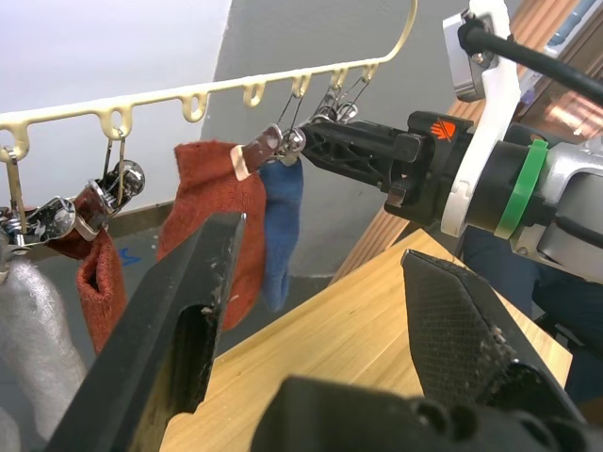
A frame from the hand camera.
Estimate how far the spot at pixel [379, 347] lies from the spot at pixel [349, 109] in the physical scene.
A. 28 cm
B. 46 cm
Answer:
A.
Find the depth of the spot at pixel [349, 109].
A. 22 cm
B. 44 cm
C. 6 cm
D. 11 cm
Answer:
A.
Say the depth of the spot at pixel [379, 347].
A. 61 cm
B. 40 cm
C. 26 cm
D. 94 cm
Answer:
B.
Tell me the distance from the camera to the spot at pixel [445, 195].
A. 12 cm
B. 18 cm
Answer:
B.
Find the distance between the spot at pixel [488, 83] and the camera.
A. 17 cm
B. 33 cm
Answer:
A.
